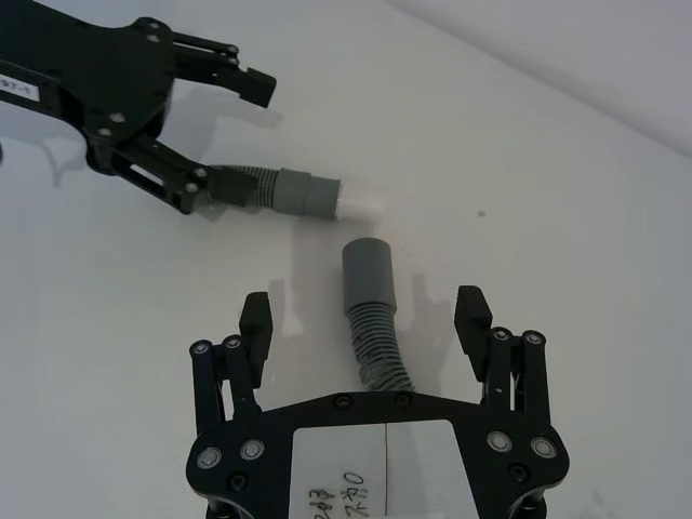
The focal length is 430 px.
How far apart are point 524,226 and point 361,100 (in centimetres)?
13.6

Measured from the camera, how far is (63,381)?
7.67 inches

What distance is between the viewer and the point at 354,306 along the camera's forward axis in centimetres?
19.3

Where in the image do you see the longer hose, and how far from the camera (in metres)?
(375, 346), 0.179 metres

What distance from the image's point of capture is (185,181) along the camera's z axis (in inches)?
7.16

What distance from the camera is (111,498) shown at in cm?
17.4

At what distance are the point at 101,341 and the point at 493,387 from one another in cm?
18.1

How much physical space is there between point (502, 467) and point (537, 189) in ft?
0.67

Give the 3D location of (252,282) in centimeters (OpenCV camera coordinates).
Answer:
(-5.0, 1.2, 22.2)

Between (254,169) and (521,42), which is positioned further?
(521,42)

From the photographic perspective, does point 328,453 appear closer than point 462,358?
Yes

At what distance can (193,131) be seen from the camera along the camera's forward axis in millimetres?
269

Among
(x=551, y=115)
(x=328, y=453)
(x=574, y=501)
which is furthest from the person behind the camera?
(x=551, y=115)

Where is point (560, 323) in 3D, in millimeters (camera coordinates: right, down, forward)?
(110, 34, 219)

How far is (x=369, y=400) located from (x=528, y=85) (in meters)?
0.28

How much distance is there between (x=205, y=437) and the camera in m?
0.11

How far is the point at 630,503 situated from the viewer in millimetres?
182

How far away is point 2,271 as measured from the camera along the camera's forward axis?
0.22 metres
